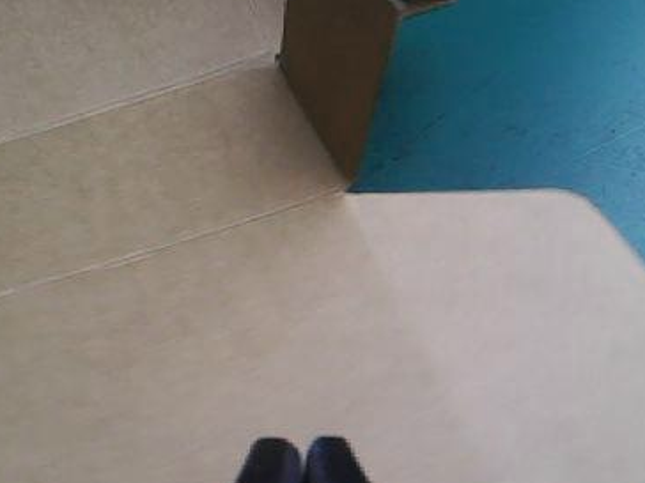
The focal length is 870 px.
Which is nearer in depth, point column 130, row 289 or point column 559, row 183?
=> point column 130, row 289
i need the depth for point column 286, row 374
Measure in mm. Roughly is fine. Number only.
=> 316
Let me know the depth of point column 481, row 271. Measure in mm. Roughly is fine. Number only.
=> 364
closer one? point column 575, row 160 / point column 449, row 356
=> point column 449, row 356
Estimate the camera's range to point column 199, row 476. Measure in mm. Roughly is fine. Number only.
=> 290
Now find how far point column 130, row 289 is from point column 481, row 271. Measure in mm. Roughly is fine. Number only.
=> 143
